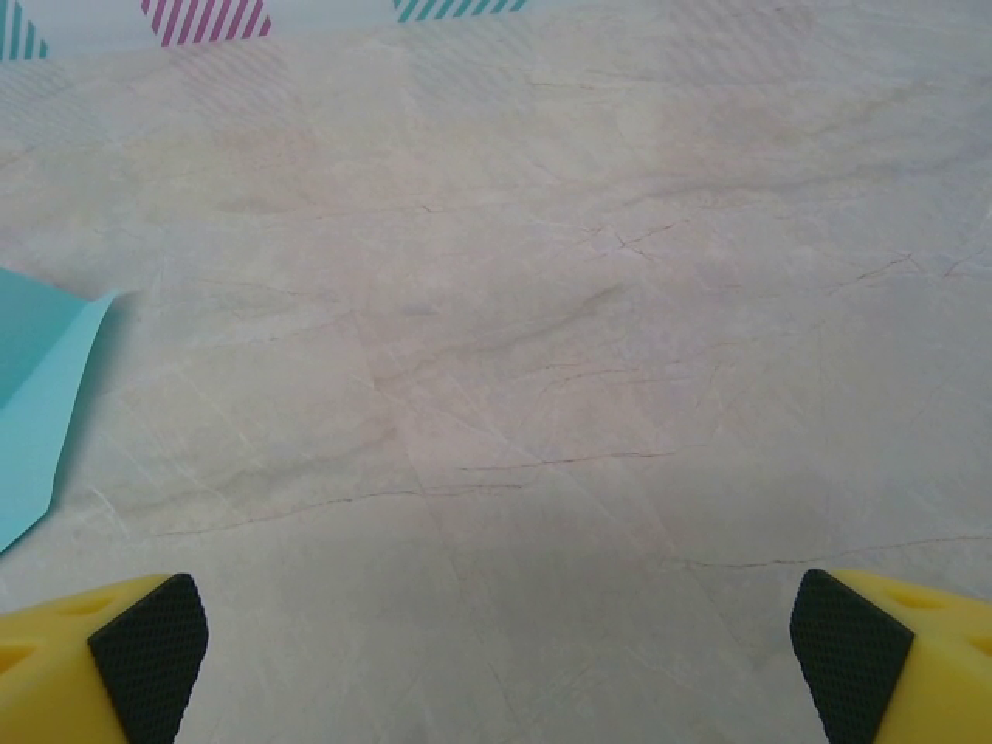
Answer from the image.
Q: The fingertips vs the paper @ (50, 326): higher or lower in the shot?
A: lower
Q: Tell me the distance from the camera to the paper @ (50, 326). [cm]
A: 23.9
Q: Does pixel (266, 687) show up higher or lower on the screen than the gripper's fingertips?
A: lower
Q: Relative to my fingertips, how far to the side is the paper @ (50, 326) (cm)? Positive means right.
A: -17.6
